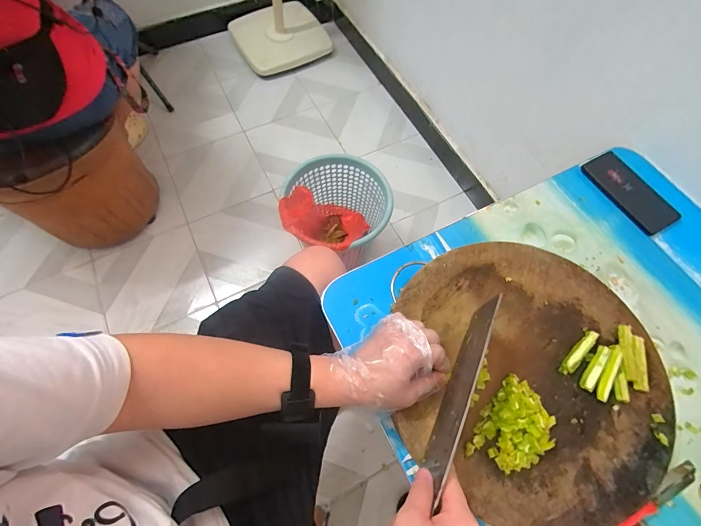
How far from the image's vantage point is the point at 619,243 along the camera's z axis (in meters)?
0.543

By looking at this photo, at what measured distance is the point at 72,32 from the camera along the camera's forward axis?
0.660 m

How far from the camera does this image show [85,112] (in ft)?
2.585

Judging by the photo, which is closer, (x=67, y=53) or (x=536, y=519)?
(x=536, y=519)

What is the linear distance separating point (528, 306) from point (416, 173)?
833mm

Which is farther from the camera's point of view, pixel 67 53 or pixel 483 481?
pixel 67 53

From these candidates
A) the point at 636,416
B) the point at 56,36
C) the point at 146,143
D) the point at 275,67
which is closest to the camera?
the point at 636,416

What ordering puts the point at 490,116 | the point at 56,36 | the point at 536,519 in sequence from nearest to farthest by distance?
the point at 536,519, the point at 56,36, the point at 490,116

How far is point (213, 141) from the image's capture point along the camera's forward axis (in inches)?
49.16

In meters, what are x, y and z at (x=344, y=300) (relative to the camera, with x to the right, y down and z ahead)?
(-0.010, 0.057, 0.500)

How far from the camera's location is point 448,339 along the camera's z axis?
0.429 m

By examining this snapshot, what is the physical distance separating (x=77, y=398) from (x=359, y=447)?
28.55 inches

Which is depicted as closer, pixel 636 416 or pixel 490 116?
pixel 636 416

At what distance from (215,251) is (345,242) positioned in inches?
20.24

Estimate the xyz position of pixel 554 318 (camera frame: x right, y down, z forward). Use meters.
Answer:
(0.269, 0.074, 0.443)

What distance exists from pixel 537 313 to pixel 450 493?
26.7 cm

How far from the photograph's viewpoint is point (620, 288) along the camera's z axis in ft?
1.693

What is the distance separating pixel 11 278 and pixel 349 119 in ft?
4.259

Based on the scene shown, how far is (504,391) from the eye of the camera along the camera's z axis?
401mm

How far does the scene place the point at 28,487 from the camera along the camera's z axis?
249mm

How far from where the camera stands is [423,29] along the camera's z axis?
1.122 m

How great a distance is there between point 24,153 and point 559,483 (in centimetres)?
109.5

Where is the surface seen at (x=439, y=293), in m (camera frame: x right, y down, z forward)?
(0.121, 0.041, 0.457)
